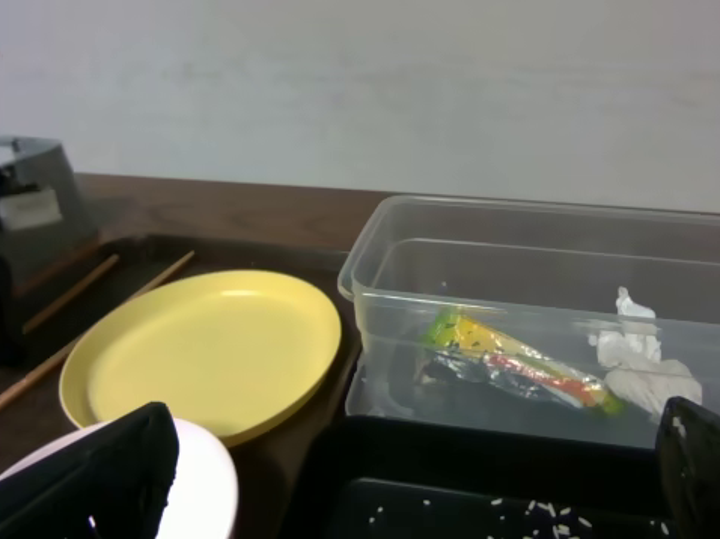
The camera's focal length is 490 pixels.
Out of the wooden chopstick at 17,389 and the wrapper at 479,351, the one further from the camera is the wooden chopstick.
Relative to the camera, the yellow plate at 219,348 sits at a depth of 36 cm.
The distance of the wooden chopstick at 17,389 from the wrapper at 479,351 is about 31 cm.
